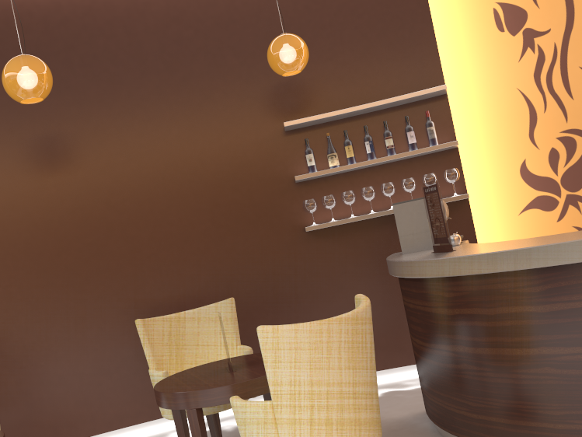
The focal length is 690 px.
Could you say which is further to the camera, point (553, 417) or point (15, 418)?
point (15, 418)

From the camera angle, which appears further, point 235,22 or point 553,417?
point 235,22

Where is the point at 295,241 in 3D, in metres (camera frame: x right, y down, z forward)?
(0.04, 0.20, 5.84)

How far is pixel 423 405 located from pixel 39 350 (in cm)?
300

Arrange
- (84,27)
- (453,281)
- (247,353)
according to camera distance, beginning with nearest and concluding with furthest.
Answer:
(453,281) → (247,353) → (84,27)

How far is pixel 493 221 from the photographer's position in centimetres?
639

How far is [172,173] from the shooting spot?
576cm

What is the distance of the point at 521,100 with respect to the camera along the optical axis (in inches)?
246

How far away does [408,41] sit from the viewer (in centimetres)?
577

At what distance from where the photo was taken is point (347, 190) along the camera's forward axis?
19.2 feet

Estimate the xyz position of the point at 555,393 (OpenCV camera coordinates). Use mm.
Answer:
(1234, 815, 3249)

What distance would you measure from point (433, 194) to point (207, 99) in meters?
2.53

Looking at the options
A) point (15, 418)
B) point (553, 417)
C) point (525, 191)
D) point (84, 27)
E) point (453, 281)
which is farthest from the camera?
point (525, 191)

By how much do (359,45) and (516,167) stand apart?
180 cm

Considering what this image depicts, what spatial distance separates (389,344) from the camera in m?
5.81

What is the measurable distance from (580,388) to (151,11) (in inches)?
174

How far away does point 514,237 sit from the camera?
249 inches

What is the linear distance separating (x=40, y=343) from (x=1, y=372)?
36cm

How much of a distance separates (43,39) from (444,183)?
11.4 feet

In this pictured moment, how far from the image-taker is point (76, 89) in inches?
222

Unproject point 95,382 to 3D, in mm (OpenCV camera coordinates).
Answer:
(-1588, 1338, 5496)

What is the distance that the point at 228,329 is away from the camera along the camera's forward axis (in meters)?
4.93

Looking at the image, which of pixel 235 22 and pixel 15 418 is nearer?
pixel 15 418
